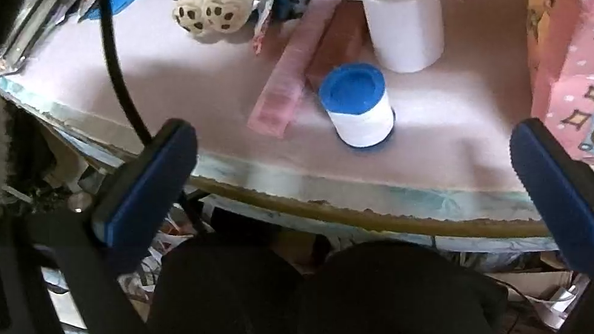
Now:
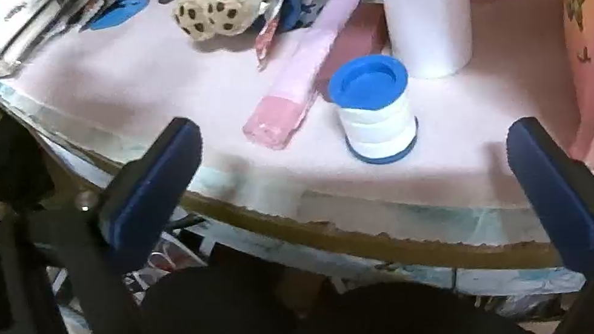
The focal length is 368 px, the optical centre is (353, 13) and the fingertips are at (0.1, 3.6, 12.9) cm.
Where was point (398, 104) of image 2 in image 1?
[378, 107]
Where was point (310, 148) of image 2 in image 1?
[305, 137]
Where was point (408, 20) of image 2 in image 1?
[386, 26]
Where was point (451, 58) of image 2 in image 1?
[425, 56]
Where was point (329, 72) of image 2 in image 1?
[319, 74]
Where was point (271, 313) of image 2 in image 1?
[272, 276]
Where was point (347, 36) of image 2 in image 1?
[332, 34]
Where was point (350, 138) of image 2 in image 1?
[339, 131]
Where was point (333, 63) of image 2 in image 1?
[322, 63]
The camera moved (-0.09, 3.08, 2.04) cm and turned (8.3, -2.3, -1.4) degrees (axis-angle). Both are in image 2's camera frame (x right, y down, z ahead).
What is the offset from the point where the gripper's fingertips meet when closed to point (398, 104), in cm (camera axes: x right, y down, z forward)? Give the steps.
Same point in image 1: (378, 107)
Lens distortion: small
With the camera's turn undone = (378, 107) rotated by (-8.3, 2.3, 1.4) degrees = (391, 168)
Shift in y = 168 - 104 = 64 px
Pixels from centre = 168 - 13 = 155 px
Depth = (focal length · move down - pixels from centre · move ahead) / shift = (368 · 3.08 - 155 · 2.04) / 64 = (1133.44 - 316.2) / 64 = 817.24 / 64 = 12.8 cm
Right of the camera = (x - centre x) · depth / focal length = (398 - 353) · 12.8 / 368 = 1.6 cm
Down from the camera = (y - centre y) · depth / focal length = (104 - 13) · 12.8 / 368 = 3.2 cm
From the fingertips = (right, down, depth) - fingertips = (1.6, 3.2, 12.8) - (0.1, 3.6, 12.9) = (1.5, -0.4, -0.1) cm
Between the fingers? yes
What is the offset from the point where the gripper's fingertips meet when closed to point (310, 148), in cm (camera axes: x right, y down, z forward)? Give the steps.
Same point in image 1: (305, 137)
Lens distortion: small
With the camera's turn undone = (305, 137) rotated by (-8.3, 2.3, 1.4) degrees = (314, 198)
Shift in y = 198 - 148 = 50 px
Pixels from centre = 198 - 13 = 185 px
Depth = (focal length · move down - pixels from centre · move ahead) / shift = (368 · 3.08 - 185 · 2.04) / 50 = (1133.44 - 377.4) / 50 = 756.04 / 50 = 15.1 cm
Right of the camera ≈ -1.9 cm
Down from the camera ≈ 5.8 cm
From the fingertips = (right, down, depth) - fingertips = (-1.9, 5.8, 15.1) - (0.1, 3.6, 12.9) = (-2.0, 2.2, 2.2) cm
Between the fingers? no
